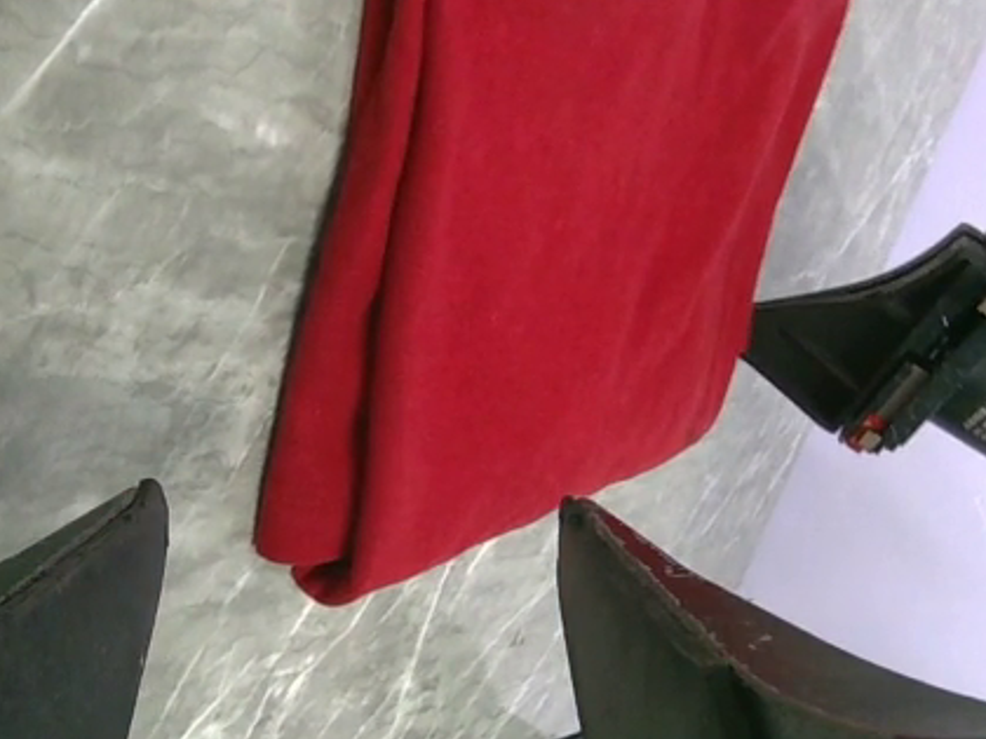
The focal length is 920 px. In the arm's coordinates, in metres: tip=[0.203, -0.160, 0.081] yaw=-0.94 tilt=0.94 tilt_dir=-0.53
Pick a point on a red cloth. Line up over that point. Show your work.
Red cloth: at (599, 22)
Spot straight below the gripper: (90, 368)
Error right in the image ≈ 0.151 m
Error up in the image ≈ 0.052 m
Image right, in the arm's axes = (cos(yaw), sin(yaw)) = (cos(-0.94), sin(-0.94)) = (0.590, -0.808)
Image up, in the arm's axes = (-sin(yaw), cos(yaw)) = (0.808, 0.590)
Move = error right × image right + error up × image up = 0.151 × (0.590, -0.808) + 0.052 × (0.808, 0.590) = (0.131, -0.091) m
Goal = tip + move = (0.203, -0.160) + (0.131, -0.091) = (0.334, -0.251) m
Distance to move = √(0.131² + (-0.091)²) = 0.160 m
Lined up before the move (within 0.02 m)? 0.160 ≥ 0.02, so no
